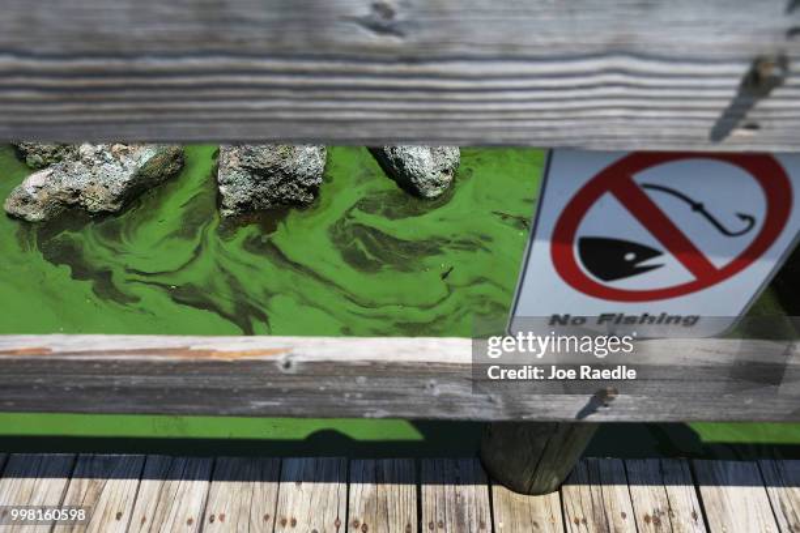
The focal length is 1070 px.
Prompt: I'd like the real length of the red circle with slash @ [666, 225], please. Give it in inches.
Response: 10.9in

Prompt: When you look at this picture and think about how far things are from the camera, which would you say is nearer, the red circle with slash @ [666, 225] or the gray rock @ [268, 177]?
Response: the red circle with slash

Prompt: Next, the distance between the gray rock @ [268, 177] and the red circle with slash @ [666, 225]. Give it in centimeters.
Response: 221.1cm

